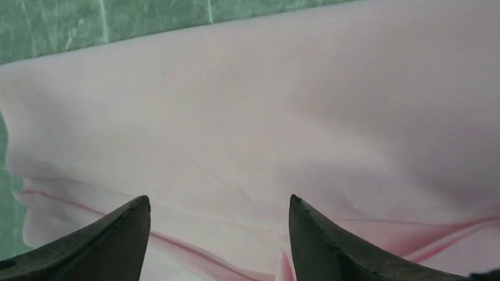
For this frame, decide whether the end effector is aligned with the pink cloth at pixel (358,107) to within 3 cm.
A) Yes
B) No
B
